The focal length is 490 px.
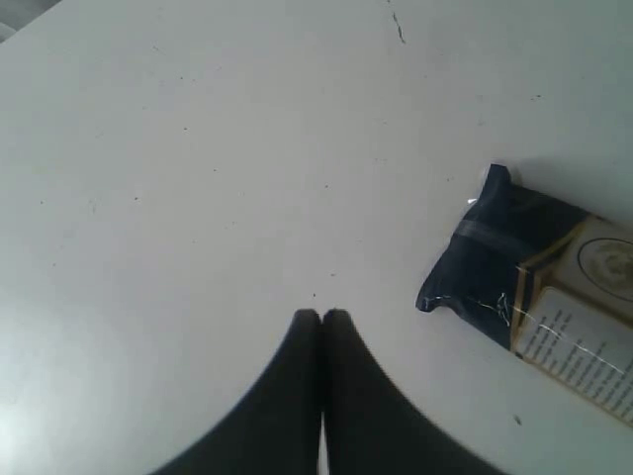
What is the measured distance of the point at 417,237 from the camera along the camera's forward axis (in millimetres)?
325

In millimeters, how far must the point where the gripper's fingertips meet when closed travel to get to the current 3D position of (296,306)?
236

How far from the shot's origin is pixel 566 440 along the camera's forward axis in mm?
260

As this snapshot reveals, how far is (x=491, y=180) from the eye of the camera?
30.2cm

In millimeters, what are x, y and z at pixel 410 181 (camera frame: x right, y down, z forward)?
(66, -24, 338)

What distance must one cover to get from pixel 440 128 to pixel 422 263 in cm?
9.6

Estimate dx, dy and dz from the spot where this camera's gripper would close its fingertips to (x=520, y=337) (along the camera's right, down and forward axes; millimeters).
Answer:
(107, 33, 140)

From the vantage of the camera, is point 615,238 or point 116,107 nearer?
point 615,238

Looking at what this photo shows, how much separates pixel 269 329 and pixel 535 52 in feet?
0.865

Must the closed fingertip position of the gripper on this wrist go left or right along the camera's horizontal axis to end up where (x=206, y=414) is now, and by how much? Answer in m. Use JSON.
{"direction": "left", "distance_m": 0.084}

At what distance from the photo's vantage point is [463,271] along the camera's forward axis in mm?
278

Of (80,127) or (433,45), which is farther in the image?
(80,127)

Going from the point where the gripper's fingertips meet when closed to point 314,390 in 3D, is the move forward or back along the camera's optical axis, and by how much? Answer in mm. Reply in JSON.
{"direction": "back", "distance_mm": 36}

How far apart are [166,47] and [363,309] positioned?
341 millimetres

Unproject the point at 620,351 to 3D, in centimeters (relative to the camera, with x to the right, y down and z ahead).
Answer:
(14.4, 6.4, 23.2)

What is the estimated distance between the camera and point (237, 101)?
1.421 feet

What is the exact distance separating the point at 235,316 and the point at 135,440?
13.2 cm

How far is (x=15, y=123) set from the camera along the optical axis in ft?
1.929

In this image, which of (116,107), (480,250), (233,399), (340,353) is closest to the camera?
(340,353)

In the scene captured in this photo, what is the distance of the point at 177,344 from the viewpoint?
15.49 inches

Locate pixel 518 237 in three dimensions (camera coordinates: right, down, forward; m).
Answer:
(0.112, 0.012, 0.269)

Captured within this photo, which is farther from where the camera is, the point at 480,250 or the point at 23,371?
the point at 23,371

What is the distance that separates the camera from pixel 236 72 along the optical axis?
1.454ft

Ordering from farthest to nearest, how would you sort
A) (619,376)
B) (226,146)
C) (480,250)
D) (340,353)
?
(226,146) > (480,250) > (619,376) > (340,353)

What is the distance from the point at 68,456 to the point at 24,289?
0.174m

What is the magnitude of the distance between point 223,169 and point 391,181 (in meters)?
0.153

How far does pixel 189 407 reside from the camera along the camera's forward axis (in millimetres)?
374
